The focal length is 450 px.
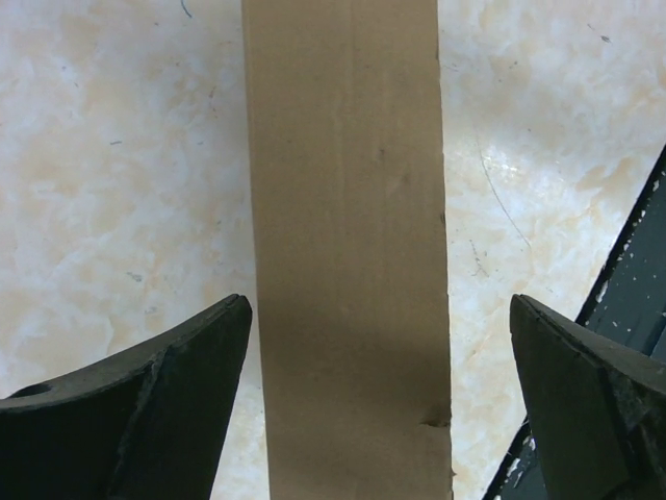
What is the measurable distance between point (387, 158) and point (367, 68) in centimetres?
2.8

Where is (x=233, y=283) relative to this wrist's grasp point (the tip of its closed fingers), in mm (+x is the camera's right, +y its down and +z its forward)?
(-85, 5, 178)

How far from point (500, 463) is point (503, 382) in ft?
0.217

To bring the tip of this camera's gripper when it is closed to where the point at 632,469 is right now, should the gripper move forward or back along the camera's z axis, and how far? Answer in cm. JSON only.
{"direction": "back", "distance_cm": 7.6}

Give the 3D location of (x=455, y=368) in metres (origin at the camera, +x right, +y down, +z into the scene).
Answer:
(0.094, 0.091, 0.338)

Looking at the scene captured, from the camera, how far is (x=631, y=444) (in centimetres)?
7.3

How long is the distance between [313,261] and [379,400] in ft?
0.159

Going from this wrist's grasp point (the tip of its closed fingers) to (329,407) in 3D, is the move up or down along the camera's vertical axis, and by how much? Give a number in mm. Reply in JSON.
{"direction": "down", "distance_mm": 31}

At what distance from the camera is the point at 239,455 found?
0.337 m

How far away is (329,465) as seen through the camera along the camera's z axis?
0.145m

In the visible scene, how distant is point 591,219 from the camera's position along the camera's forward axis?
0.332 meters

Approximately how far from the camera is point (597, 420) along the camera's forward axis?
85 millimetres

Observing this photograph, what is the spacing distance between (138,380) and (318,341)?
65 millimetres

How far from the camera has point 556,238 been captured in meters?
0.332

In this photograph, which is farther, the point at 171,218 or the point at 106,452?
the point at 171,218

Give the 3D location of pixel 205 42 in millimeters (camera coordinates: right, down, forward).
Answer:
(-86, -141, 313)

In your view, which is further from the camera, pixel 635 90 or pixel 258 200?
pixel 635 90

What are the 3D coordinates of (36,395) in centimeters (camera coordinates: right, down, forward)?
(-4.8, 2.4, 7.8)

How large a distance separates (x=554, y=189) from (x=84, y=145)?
33.5 centimetres

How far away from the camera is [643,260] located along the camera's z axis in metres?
0.334

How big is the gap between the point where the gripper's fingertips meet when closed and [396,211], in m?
0.033

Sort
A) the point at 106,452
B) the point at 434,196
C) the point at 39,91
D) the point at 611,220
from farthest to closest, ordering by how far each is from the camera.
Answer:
1. the point at 611,220
2. the point at 39,91
3. the point at 434,196
4. the point at 106,452

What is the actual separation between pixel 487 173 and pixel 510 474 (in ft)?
0.785

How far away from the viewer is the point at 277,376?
146 mm

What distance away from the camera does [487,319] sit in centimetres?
33.6

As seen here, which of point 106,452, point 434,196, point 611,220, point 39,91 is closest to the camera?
point 106,452

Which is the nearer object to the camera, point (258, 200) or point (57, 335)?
point (258, 200)
